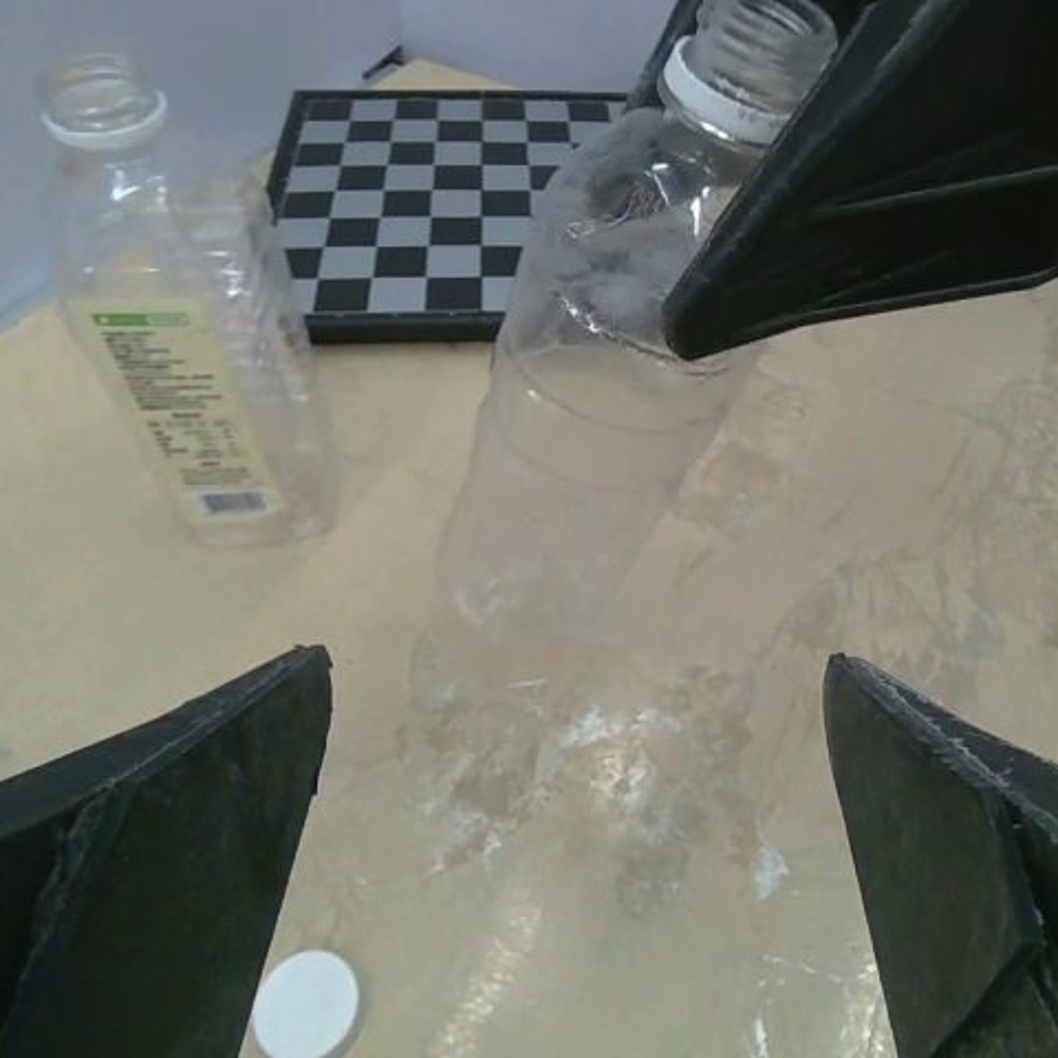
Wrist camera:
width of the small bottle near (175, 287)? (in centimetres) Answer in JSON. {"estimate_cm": 9.1}
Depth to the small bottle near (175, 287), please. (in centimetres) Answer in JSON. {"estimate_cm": 32.9}
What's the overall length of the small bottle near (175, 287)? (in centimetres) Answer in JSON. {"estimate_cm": 22.6}
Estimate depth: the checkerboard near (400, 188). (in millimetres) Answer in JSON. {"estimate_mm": 636}
